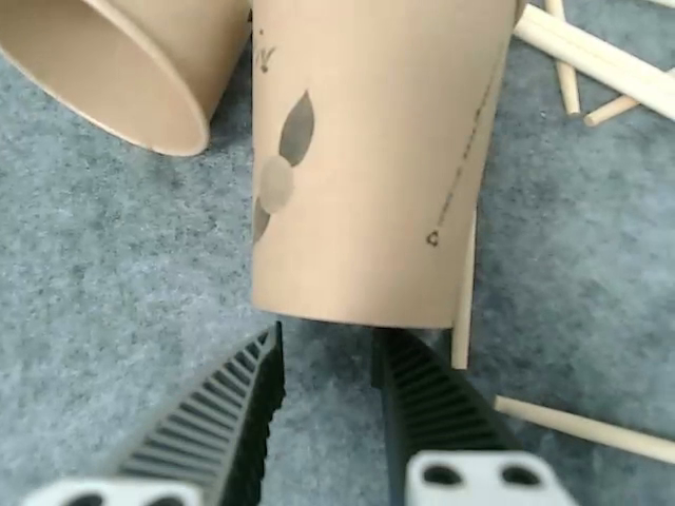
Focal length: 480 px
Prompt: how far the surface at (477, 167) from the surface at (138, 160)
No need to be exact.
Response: 104mm

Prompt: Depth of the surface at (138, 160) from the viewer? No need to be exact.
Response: 150mm

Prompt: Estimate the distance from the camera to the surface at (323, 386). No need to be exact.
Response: 133mm

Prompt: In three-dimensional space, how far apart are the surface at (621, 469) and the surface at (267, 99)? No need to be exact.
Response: 122mm

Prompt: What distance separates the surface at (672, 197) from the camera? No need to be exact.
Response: 126mm

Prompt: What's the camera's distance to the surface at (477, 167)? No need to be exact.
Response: 96mm

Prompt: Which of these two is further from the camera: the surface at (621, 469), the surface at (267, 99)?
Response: the surface at (621, 469)

